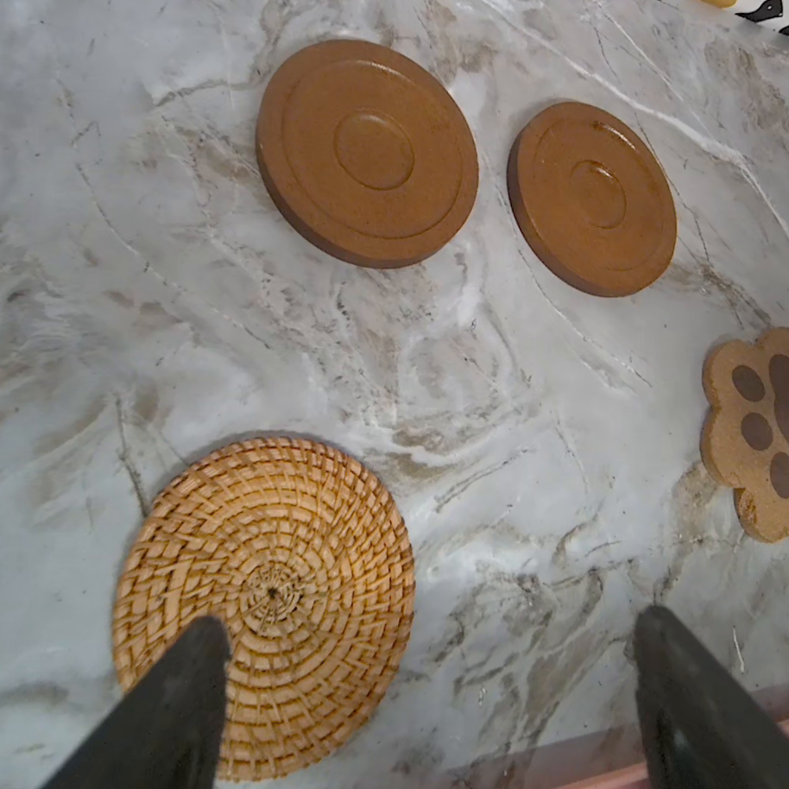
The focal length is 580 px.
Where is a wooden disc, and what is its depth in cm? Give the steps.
Position in the image: (366, 152)
Edges: (279, 67), (450, 238)
Size in pixels = sqrt((450 - 279)^2 + (238 - 67)^2) = 242 px
Real size ≈ 10.7 cm
Depth = focal length * real size / size in pixels = 580 * 10.7 / 242 = 25.6 cm
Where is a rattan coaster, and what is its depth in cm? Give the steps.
Position in the image: (274, 540)
Edges: (156, 499), (379, 700)
Size in pixels = sqrt((379 - 156)^2 + (700 - 499)^2) = 300 px
Real size ≈ 10.7 cm
Depth = focal length * real size / size in pixels = 580 * 10.7 / 300 = 20.7 cm
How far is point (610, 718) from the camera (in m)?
0.252
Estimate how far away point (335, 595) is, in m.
0.217
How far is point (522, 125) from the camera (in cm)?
33.1
